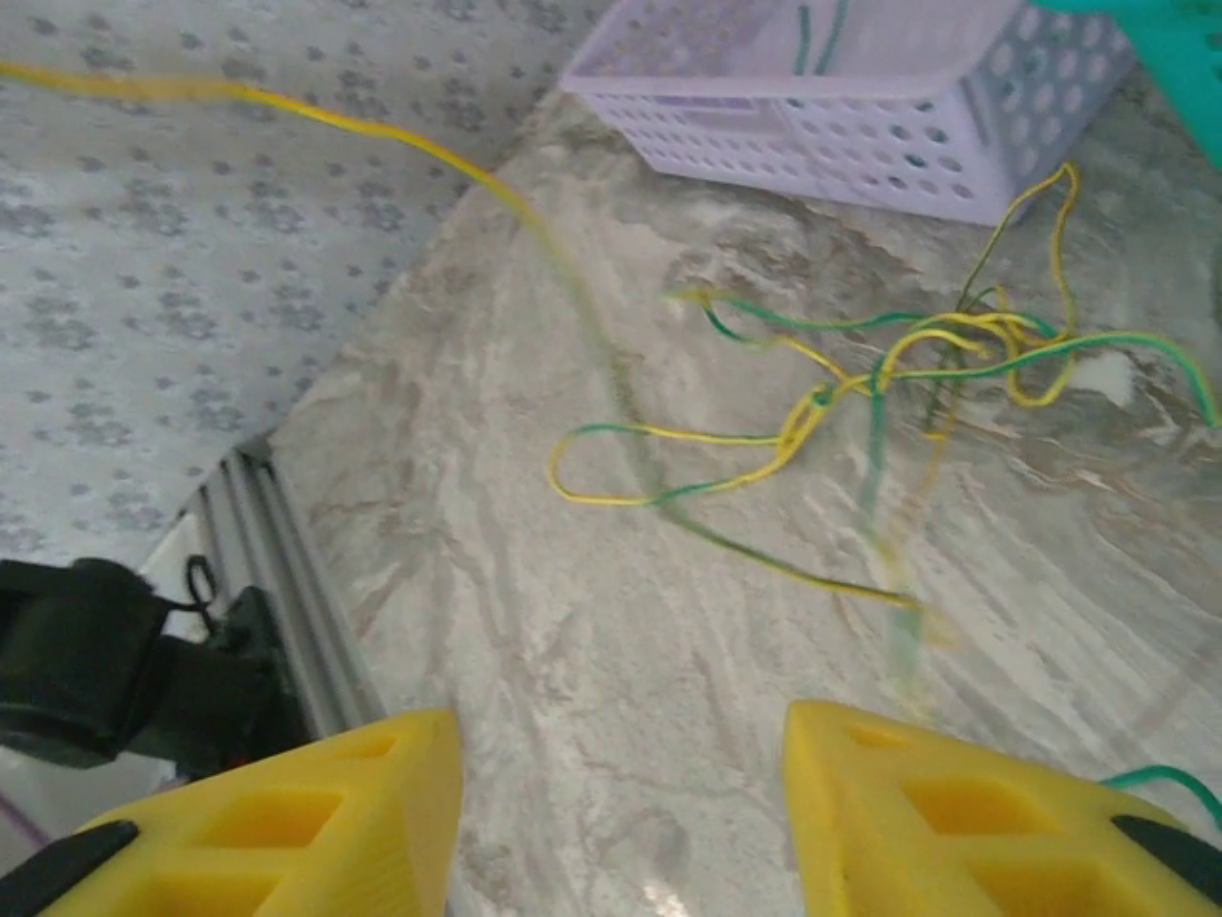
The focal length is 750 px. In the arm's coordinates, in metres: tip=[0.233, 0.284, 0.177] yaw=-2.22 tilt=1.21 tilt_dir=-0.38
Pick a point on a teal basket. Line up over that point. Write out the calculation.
Teal basket: pixel (1173, 33)
Spot straight below the gripper: (971, 901)
Offset right in the image ≈ 0.125 m
Offset up in the image ≈ 0.170 m
Image right, in the arm's axes = (cos(yaw), sin(yaw)) = (cos(-2.22), sin(-2.22)) = (-0.605, -0.797)
Image up, in the arm's axes = (-sin(yaw), cos(yaw)) = (0.797, -0.605)
Move = offset right * image right + offset up * image up = 0.125 * (-0.605, -0.797) + 0.170 * (0.797, -0.605) = (0.060, -0.202) m
Goal = tip + move = (0.233, 0.284) + (0.060, -0.202) = (0.293, 0.082) m
Length of the move = sqrt(0.060^2 + (-0.202)^2) = 0.211 m
Lined up before moving (within 0.02 m)? 0.211 >= 0.02, so no
